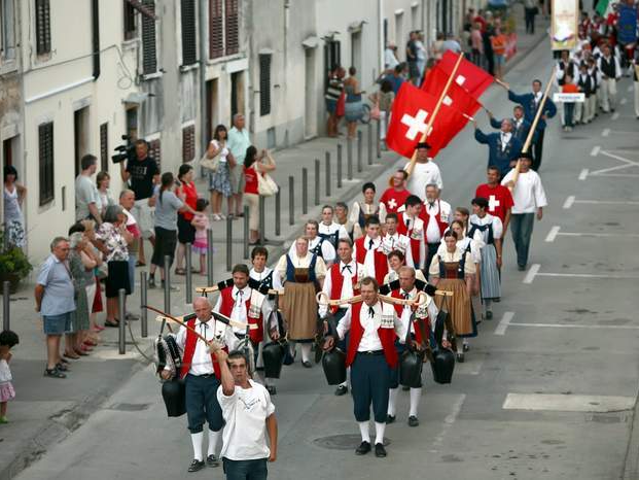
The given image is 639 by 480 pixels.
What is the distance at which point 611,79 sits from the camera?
143ft

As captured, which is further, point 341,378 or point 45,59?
point 45,59

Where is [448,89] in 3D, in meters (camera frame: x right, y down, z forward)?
(1.98, -2.32, 26.14)

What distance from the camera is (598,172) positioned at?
34283mm

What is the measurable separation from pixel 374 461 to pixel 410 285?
2.16 meters

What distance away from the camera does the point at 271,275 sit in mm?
17591

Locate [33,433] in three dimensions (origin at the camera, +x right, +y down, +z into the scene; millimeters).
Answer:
(-2634, 1777, 15634)

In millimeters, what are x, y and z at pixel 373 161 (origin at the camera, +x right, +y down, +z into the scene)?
(1152, -1695, 36601)

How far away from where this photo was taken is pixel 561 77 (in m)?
40.2

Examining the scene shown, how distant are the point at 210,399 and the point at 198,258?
34.7 ft

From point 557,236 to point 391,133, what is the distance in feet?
11.5

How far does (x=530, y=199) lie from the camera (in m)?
24.1

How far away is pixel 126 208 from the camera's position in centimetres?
2160

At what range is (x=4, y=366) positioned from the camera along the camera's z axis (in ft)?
51.5

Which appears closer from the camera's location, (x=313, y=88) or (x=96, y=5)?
(x=96, y=5)

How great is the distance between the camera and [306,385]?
59.1 feet

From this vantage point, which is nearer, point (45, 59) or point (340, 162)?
point (45, 59)

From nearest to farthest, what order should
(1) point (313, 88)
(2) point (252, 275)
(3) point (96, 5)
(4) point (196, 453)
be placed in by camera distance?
(4) point (196, 453) → (2) point (252, 275) → (3) point (96, 5) → (1) point (313, 88)

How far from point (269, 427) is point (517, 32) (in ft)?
185

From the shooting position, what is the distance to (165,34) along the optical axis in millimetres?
31156

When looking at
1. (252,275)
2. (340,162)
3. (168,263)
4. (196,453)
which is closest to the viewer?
(196,453)

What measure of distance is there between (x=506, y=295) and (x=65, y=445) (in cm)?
861

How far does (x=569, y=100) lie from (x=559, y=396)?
22.3 meters
